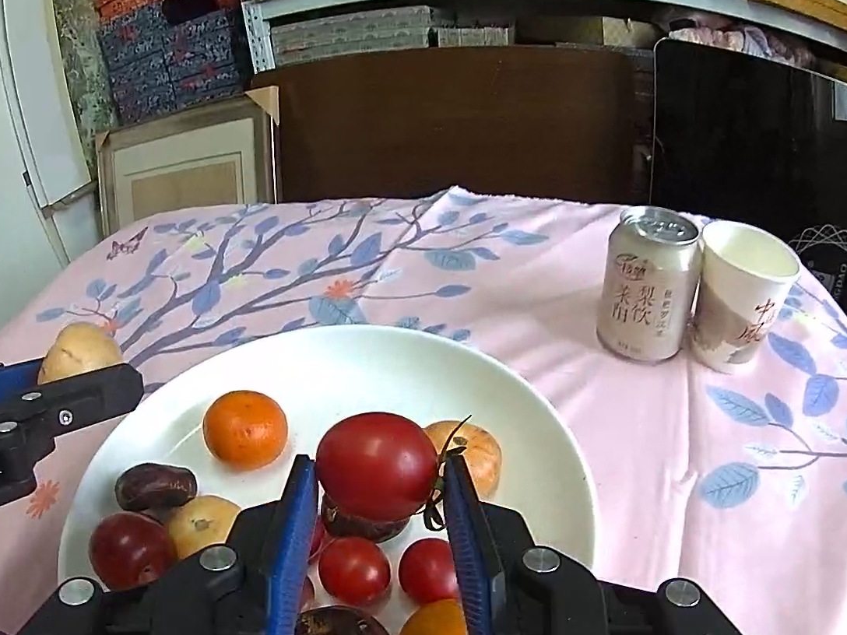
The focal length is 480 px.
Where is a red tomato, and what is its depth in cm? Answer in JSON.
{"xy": [376, 465], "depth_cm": 11.8}
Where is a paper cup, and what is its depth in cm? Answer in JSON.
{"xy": [740, 297], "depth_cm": 22.6}
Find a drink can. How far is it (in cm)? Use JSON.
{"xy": [648, 295], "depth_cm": 25.8}
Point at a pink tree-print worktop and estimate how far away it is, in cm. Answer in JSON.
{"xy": [728, 440], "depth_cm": 22.1}
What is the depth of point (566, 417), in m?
0.264
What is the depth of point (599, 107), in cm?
83.7
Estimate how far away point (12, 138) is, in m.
0.968
